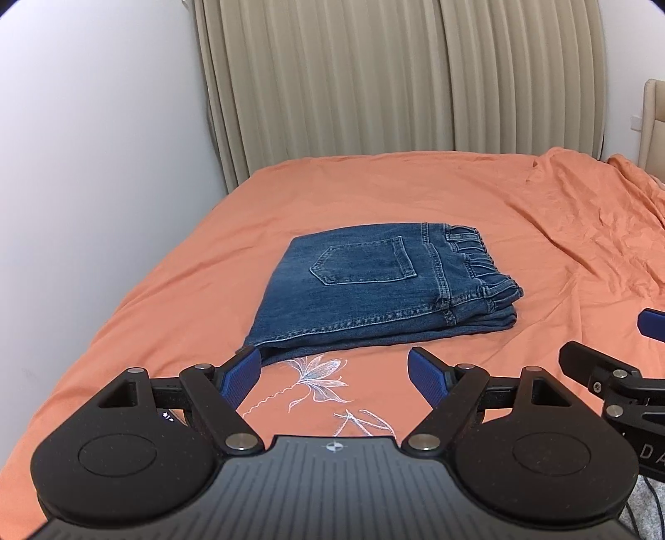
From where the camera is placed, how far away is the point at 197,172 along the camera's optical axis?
143.3 centimetres

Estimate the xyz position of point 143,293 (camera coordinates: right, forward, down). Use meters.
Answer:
(-0.323, 0.451, 0.023)

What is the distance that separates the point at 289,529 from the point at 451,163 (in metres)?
1.075

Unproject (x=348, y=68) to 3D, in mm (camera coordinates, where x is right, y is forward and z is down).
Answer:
(66, 1352, -1104)

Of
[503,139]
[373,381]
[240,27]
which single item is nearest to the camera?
[373,381]

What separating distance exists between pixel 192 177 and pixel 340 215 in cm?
110.6

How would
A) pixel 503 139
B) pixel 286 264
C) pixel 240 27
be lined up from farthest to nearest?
1. pixel 503 139
2. pixel 240 27
3. pixel 286 264

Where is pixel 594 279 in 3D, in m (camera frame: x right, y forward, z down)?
(0.413, 0.364, 0.001)

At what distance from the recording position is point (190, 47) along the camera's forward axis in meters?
1.215

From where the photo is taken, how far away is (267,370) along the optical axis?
31.0 centimetres

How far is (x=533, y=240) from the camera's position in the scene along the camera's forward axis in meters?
0.499

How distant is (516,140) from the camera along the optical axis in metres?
1.472

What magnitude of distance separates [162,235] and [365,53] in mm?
1339

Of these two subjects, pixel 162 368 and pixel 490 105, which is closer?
pixel 162 368

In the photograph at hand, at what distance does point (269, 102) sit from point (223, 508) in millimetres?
1778

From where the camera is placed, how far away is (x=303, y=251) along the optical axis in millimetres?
482

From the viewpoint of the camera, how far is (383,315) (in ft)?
1.092

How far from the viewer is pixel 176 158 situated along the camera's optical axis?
123.8 centimetres

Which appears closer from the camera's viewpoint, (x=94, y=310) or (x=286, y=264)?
(x=286, y=264)

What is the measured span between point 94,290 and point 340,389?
940 mm

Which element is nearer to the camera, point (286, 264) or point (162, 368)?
point (162, 368)

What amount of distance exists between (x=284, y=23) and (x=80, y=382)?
5.815ft

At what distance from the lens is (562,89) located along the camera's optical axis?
1.228m
